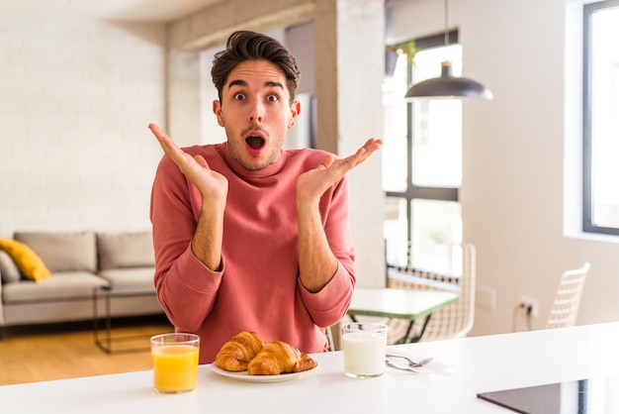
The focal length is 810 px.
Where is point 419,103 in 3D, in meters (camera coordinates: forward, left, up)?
(6.20, -0.84, 0.79)

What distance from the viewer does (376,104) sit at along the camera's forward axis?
4535 mm

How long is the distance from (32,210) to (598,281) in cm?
461

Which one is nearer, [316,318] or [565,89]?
[316,318]

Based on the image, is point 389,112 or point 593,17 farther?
point 389,112

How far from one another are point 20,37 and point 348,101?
3.62 meters

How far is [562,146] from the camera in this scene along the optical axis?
4.76 meters

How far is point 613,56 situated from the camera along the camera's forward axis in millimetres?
4637

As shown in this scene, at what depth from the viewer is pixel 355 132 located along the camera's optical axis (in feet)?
14.7

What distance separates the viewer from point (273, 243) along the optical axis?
172 centimetres

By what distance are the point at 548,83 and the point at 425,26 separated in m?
1.25

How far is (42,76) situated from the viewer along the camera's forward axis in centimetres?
691

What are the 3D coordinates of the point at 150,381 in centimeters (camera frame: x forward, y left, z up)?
(138, 27, -30)

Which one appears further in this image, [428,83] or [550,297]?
[550,297]

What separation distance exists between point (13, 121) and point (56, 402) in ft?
19.7

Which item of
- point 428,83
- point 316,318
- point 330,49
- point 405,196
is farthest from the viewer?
point 405,196

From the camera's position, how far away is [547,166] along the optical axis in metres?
4.88

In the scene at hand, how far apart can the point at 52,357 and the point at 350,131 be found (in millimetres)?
2706

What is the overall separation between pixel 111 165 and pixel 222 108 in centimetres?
567

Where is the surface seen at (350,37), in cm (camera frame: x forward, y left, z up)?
(446, -23, 93)

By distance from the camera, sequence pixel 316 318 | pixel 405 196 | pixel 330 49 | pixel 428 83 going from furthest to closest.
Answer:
pixel 405 196
pixel 330 49
pixel 428 83
pixel 316 318

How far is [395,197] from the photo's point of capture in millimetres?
6492

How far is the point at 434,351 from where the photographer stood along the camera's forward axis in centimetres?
163
